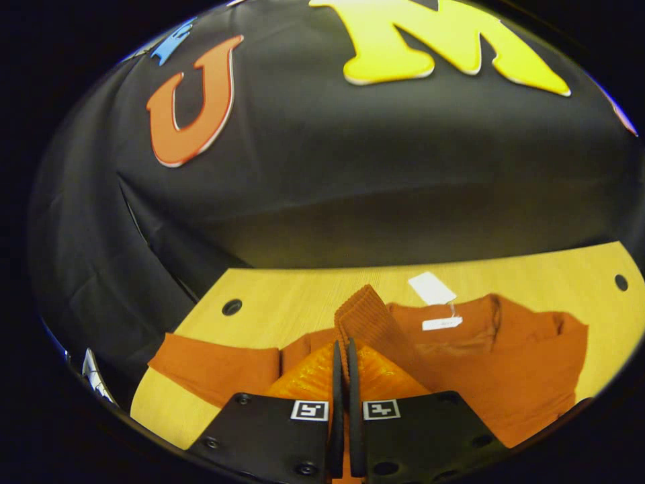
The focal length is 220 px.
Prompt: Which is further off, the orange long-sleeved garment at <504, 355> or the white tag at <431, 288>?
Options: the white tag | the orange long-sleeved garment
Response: the white tag

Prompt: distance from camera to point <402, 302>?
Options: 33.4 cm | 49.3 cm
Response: 33.4 cm

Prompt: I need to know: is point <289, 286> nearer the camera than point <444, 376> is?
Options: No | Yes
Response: No

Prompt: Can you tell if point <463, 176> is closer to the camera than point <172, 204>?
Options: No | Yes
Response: Yes

